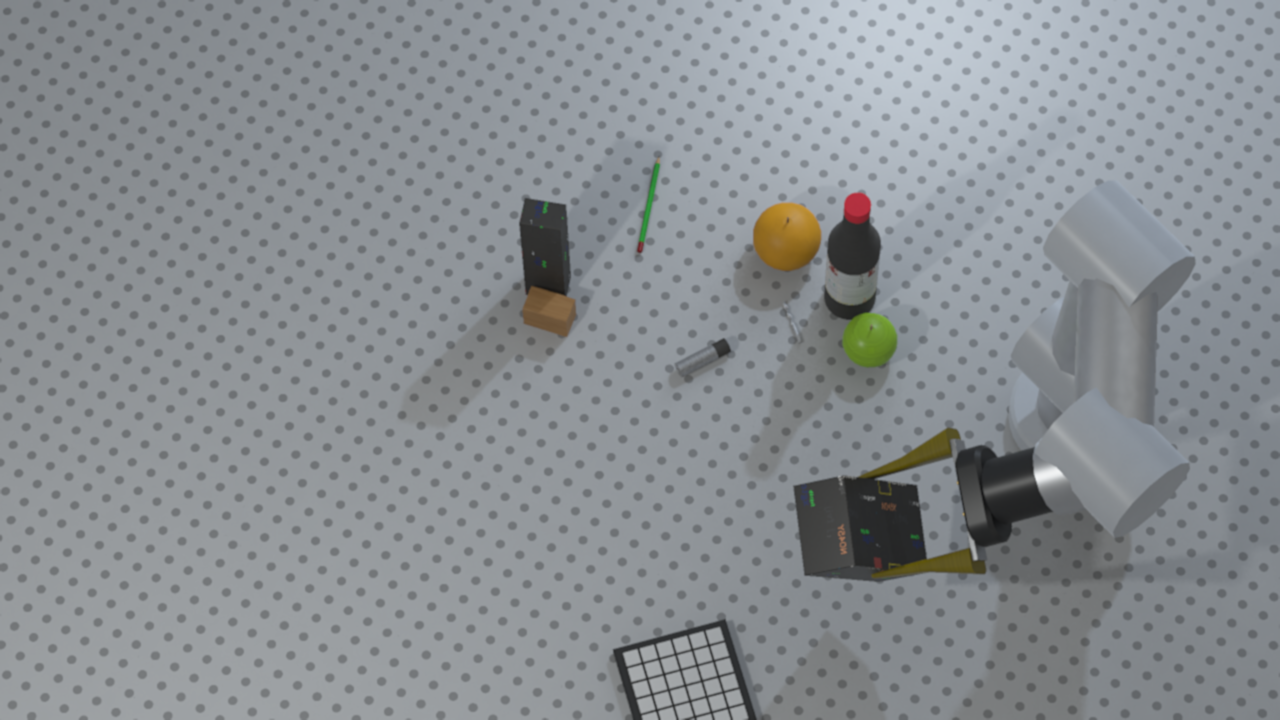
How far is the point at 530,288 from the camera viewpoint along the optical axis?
4340 mm

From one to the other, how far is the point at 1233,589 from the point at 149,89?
1.403m

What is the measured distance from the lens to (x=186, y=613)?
13.840ft

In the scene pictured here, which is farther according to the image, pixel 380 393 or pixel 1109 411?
pixel 380 393

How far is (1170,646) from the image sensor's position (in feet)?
13.736

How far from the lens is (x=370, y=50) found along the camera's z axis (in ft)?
14.840

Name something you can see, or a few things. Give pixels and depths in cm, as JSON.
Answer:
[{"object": "pencil", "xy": [648, 206], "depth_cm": 442.1}, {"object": "box", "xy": [858, 527], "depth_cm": 398.8}]

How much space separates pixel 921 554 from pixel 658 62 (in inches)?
29.79

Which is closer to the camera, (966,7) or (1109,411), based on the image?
(1109,411)

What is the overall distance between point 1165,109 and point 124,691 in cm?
139.5

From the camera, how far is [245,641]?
420.3cm

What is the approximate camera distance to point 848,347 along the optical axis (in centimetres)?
430.3

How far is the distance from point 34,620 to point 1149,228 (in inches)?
51.59

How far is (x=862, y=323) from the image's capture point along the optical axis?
14.101 ft

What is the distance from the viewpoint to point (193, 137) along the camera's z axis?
4476 mm

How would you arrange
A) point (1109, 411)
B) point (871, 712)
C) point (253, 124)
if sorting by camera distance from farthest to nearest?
point (253, 124)
point (871, 712)
point (1109, 411)

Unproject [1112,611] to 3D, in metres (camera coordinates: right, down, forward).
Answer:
(0.525, 0.280, 4.205)

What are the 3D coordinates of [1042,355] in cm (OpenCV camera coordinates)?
(44.0, -0.5, 413.8)
